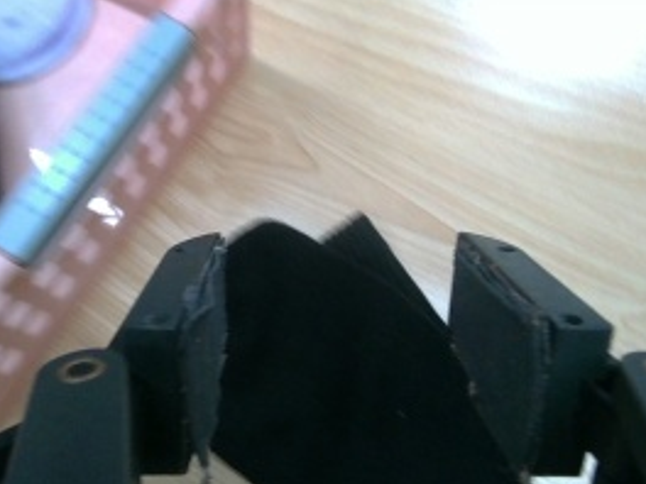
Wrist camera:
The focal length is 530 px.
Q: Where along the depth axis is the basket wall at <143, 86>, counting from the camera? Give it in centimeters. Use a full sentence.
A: The basket wall at <143, 86> has a depth from the camera of 14.2 cm.
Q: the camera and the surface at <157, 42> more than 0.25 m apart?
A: No.
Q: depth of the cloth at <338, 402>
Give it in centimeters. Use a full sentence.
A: The cloth at <338, 402> lies at roughly 19.9 cm from the camera.
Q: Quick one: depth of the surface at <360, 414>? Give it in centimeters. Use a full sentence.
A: Measured from the camera, the surface at <360, 414> is 19.9 cm away.
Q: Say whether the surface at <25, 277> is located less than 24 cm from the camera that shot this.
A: Yes.
